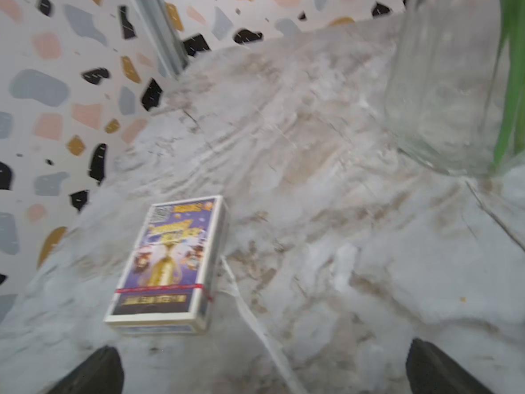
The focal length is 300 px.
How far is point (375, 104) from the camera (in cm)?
28.7
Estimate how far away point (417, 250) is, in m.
0.178
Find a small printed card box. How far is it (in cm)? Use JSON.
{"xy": [167, 265], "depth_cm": 19.7}
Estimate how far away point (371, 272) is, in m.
0.176
